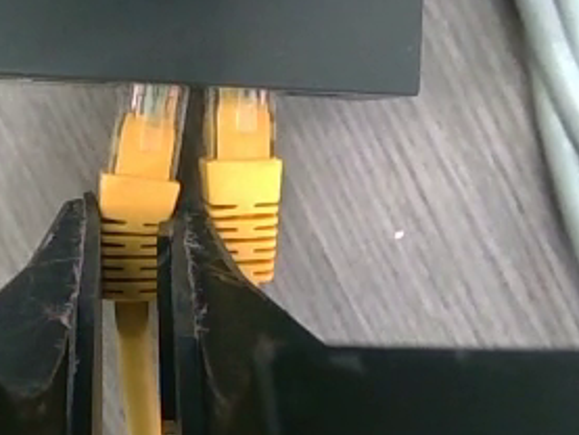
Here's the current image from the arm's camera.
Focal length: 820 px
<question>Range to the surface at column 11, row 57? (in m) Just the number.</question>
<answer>0.118</answer>
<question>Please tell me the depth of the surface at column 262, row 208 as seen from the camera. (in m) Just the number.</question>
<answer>0.139</answer>
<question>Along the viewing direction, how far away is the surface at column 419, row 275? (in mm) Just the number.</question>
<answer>168</answer>
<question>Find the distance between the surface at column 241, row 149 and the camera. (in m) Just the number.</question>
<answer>0.137</answer>
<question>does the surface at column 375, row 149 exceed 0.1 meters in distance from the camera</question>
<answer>yes</answer>
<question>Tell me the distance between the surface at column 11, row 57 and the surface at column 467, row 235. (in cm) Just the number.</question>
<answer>9.6</answer>
